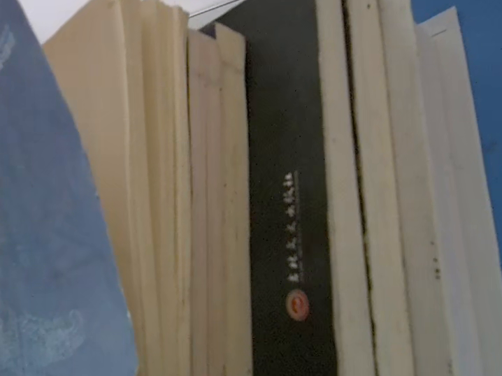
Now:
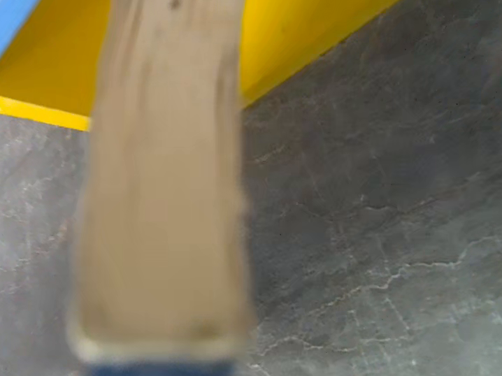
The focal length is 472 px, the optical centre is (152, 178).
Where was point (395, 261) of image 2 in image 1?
out of view
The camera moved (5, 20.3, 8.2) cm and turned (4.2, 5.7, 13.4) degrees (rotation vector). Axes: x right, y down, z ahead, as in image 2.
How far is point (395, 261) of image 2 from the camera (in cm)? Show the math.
Match in image 1: out of view, so can't triangulate
Estimated depth ≈ 18.8 cm
